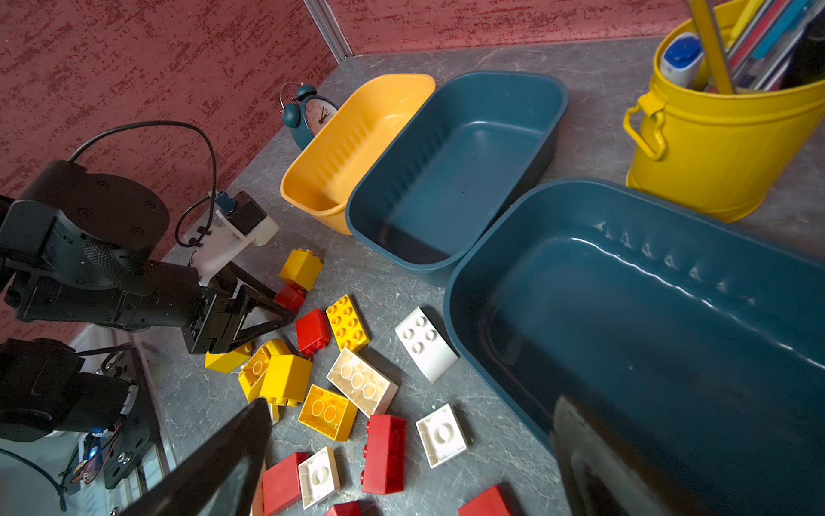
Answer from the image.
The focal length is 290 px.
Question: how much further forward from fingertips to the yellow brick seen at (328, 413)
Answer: Roughly 5 inches.

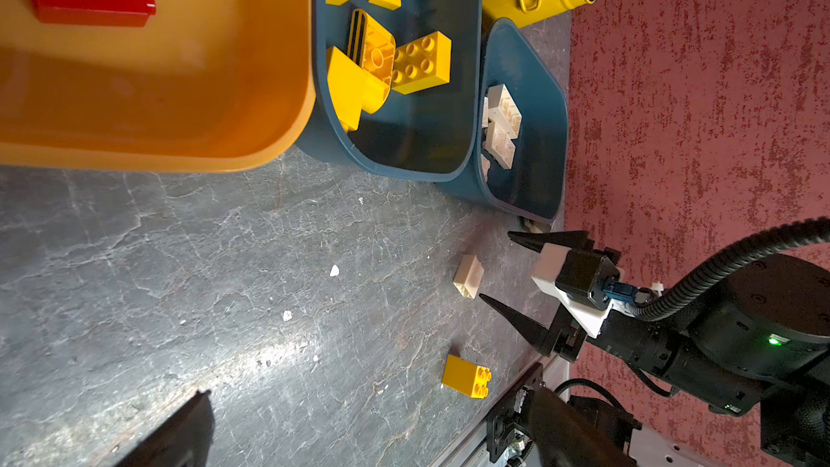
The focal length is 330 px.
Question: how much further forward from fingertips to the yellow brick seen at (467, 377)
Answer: Roughly 7 inches.

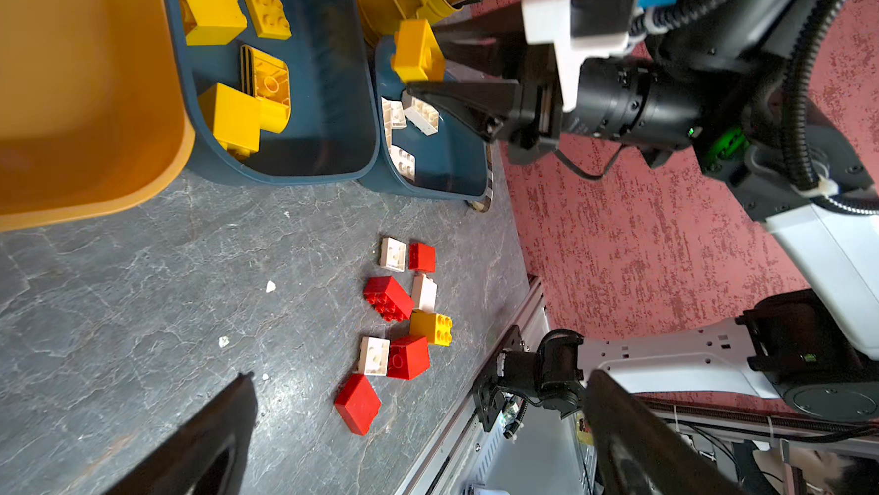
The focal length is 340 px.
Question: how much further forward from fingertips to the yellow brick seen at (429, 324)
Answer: Roughly 9 inches.

